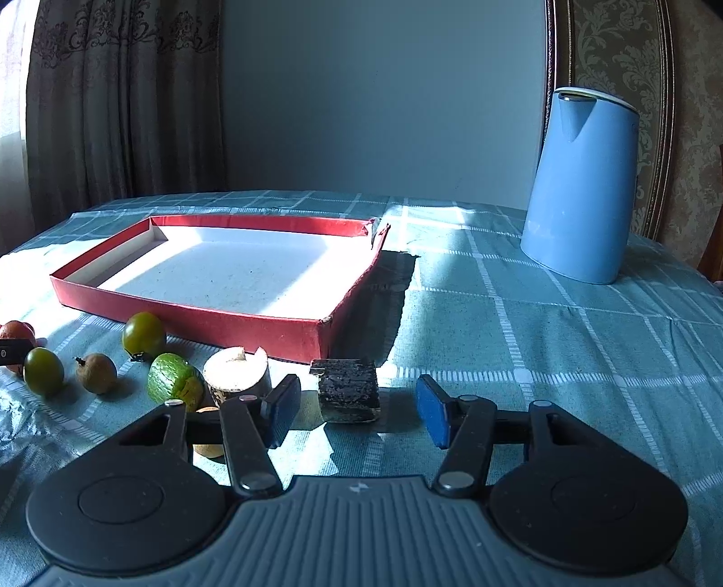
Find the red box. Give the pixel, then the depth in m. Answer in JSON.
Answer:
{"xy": [217, 323], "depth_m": 0.208}

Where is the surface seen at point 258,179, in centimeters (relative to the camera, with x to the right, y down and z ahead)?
(-40.6, -49.4, 128.6)

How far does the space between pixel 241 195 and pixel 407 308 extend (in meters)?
0.49

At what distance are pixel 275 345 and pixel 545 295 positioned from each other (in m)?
0.26

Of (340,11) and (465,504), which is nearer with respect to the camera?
(465,504)

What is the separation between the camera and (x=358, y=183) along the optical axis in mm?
1146

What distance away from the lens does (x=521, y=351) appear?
0.734 ft

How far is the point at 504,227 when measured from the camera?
1.597 feet

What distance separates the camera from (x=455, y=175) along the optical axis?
1001 millimetres

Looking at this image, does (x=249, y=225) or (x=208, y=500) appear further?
(x=249, y=225)

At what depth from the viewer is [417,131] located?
0.98 metres

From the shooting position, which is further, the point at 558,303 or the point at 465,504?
the point at 558,303

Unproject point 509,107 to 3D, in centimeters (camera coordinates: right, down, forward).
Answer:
(45.7, -57.8, 82.0)

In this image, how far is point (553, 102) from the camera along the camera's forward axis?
12.59 inches

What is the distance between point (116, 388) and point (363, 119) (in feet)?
3.60

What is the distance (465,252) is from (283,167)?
3.397 ft

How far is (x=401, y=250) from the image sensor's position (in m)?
0.38

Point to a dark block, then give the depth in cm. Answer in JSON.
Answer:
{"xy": [347, 391], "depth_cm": 15.9}

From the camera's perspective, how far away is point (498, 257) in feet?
1.25

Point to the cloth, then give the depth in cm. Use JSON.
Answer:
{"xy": [542, 343], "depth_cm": 23.4}
